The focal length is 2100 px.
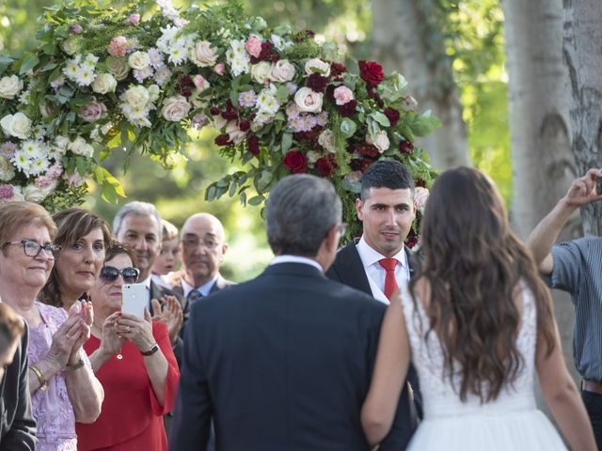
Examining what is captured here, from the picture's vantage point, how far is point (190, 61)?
1450cm

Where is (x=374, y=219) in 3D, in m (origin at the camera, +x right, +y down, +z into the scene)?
(0.44, -0.04, 12.47)

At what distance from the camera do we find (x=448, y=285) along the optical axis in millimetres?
8300

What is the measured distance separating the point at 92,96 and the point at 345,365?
6414 millimetres

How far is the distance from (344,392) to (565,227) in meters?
10.0

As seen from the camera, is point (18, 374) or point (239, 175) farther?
point (239, 175)

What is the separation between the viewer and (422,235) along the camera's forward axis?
8573 mm

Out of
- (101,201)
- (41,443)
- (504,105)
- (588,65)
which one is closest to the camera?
(41,443)

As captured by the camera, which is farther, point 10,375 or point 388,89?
point 388,89

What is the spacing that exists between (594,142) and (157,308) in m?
3.16

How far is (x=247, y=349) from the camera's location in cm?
850

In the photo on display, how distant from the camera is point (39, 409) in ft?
35.1

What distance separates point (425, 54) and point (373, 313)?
18.2 meters

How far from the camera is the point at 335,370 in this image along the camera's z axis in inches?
332

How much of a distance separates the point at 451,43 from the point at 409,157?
13935mm

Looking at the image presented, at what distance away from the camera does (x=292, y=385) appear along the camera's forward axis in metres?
8.41

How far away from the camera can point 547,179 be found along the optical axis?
18631 millimetres

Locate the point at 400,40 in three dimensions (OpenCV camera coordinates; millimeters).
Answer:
(1273, -2371, 26939)

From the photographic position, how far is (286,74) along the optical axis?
556 inches

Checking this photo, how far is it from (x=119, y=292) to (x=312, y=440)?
481 centimetres

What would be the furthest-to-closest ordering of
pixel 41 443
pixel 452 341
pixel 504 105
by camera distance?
pixel 504 105, pixel 41 443, pixel 452 341

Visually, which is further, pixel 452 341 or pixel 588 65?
pixel 588 65

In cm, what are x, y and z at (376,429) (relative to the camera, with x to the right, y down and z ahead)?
(31, 83, 849)
